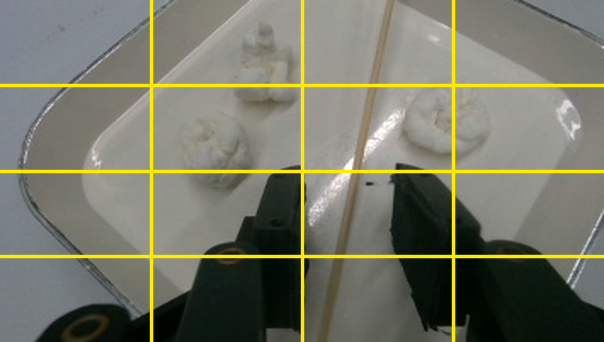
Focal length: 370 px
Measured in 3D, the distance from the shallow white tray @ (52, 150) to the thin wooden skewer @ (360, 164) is 98 millimeters.
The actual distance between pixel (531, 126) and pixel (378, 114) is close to 52 millimeters.
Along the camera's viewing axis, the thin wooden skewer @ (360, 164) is 122 millimeters out.
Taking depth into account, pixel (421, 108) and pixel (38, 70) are 146 millimeters apart.
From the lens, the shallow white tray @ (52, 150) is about 117 millimeters away.
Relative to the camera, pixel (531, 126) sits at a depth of 125 millimeters.
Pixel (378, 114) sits 129 millimeters from the camera.
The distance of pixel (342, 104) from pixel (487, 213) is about 60 millimeters.
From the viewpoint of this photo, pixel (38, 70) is 147 millimeters away.
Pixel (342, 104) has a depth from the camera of 131 millimeters.
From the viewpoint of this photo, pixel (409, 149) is 123 millimeters away.
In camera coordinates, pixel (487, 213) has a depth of 114 millimeters.
